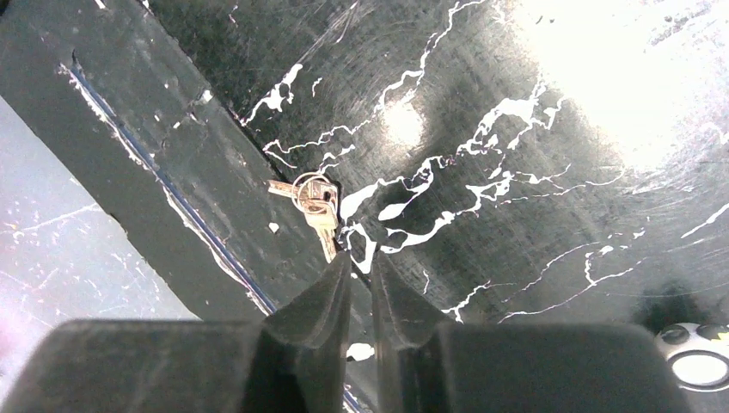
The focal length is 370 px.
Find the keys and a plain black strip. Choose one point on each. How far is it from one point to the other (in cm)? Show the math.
Keys: pixel (314, 202), depth ≈ 19.3 cm
Plain black strip: pixel (146, 129), depth ≈ 21.1 cm
Offset across the image ≈ 10.7 cm
Depth offset = 21.1 − 19.3 = 1.8 cm
Straight-line distance = √(offset across the image² + depth offset²) = √(10.7² + 1.8²) = 10.9 cm
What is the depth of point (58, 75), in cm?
21.3
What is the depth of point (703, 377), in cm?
3.1
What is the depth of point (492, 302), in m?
0.19
